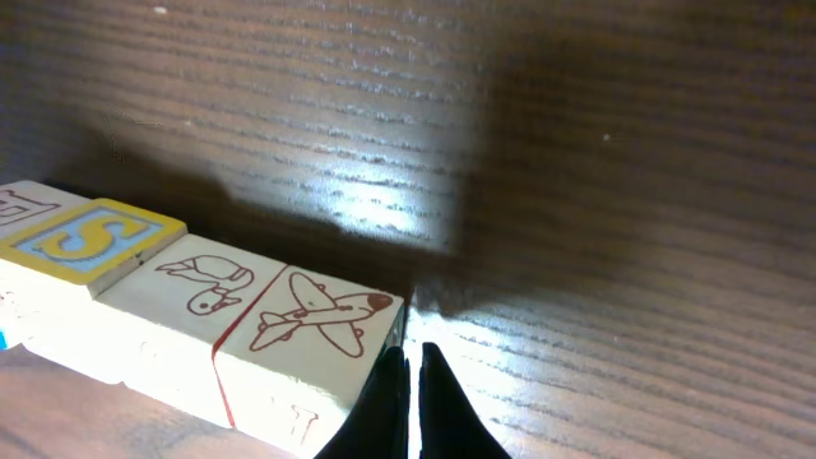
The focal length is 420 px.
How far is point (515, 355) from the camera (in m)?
0.11
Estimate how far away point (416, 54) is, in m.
0.09
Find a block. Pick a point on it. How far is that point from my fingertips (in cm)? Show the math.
Where the fingertips would meet: at (403, 379), depth ~ 9.5 cm
Block: at (301, 349), depth ~ 8.3 cm
Forward = object depth - fingertip depth = 8.3 - 9.5 = -1.2 cm
Right of the fingertips ~ -2.0 cm
Down from the fingertips ~ -1.0 cm
Distance = sqrt(forward**2 + right**2 + down**2) = sqrt((-1.2)**2 + (-2.0)**2 + (-1.0)**2) = 2.5 cm
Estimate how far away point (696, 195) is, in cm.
8.5
